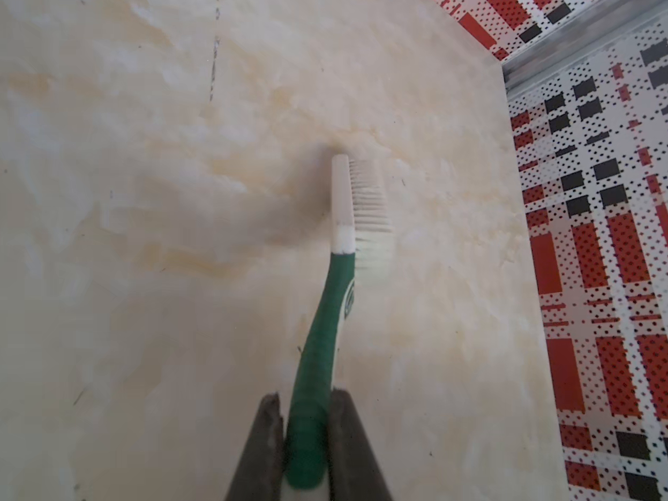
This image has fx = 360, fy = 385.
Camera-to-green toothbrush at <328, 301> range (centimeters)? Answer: 13
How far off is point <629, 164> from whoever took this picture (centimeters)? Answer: 41
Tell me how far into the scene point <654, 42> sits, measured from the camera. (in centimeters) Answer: 42
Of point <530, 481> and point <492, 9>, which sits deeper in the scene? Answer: point <492, 9>
